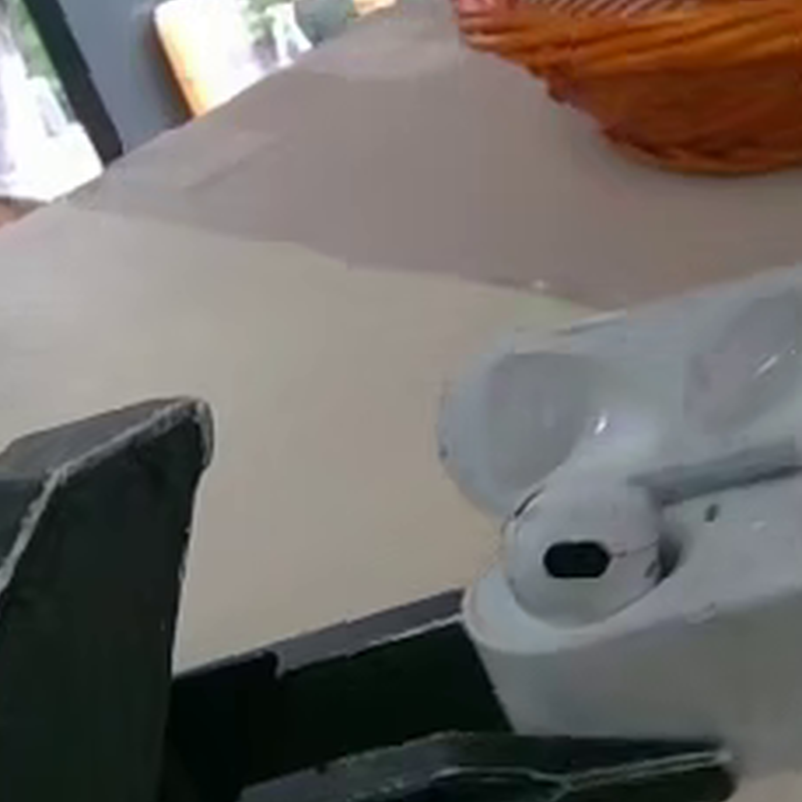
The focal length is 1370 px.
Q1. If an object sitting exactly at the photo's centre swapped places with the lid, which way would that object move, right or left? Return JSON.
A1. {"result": "right"}

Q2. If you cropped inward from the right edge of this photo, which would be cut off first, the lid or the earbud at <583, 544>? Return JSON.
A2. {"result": "the lid"}

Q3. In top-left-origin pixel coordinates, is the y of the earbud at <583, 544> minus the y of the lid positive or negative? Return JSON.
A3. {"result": "positive"}

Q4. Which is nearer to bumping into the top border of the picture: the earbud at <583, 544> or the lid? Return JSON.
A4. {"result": "the lid"}

